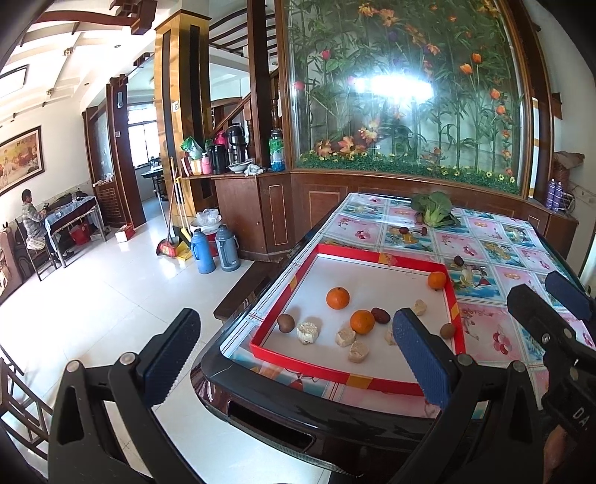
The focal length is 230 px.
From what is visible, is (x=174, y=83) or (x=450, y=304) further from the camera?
(x=174, y=83)

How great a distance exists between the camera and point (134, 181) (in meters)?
2.777

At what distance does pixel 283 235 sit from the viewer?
1.809 metres

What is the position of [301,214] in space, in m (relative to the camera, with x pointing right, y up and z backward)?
(0.041, 0.237, -1.722)

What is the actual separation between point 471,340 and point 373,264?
0.772 ft

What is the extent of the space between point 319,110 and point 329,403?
5.342 feet

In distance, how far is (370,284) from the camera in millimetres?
376

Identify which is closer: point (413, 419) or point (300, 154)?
point (413, 419)

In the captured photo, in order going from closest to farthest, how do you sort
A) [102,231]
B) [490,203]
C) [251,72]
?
[490,203] → [251,72] → [102,231]

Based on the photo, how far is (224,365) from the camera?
244 mm

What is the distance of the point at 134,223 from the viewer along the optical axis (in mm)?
2862

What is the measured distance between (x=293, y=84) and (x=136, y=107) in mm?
4345

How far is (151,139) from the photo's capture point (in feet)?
12.908

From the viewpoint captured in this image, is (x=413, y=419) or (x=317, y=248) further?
(x=317, y=248)

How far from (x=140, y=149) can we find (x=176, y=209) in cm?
314.1

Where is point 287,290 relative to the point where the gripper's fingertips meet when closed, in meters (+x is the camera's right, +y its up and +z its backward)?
(-0.013, -0.033, -0.208)

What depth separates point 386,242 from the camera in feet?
1.688

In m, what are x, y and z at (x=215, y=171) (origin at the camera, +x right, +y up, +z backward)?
(-0.633, 0.582, -1.657)

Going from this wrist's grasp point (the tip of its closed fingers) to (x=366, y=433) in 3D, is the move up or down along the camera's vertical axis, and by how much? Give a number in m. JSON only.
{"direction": "down", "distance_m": 0.148}

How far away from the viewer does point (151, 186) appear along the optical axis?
12.228ft

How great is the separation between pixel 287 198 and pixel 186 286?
103.6cm

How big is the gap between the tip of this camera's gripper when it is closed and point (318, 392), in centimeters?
15.6

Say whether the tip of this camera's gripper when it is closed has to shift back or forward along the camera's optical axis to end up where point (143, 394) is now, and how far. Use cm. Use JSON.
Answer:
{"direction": "back", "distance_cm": 8.2}

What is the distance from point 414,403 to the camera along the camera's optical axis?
0.181m

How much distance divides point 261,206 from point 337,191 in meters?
0.556

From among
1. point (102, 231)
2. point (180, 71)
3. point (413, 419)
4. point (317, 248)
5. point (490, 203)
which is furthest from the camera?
point (102, 231)

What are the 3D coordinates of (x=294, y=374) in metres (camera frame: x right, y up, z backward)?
(-0.002, -0.151, -0.239)
